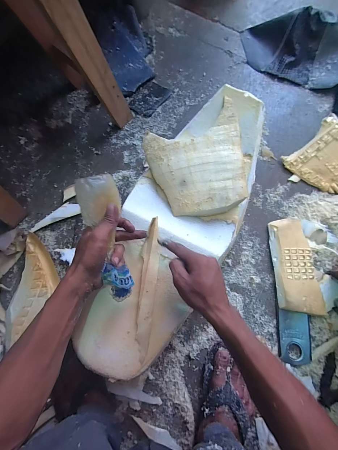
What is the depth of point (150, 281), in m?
0.411
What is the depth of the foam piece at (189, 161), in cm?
47.2
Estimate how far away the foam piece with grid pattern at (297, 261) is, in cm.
55.3
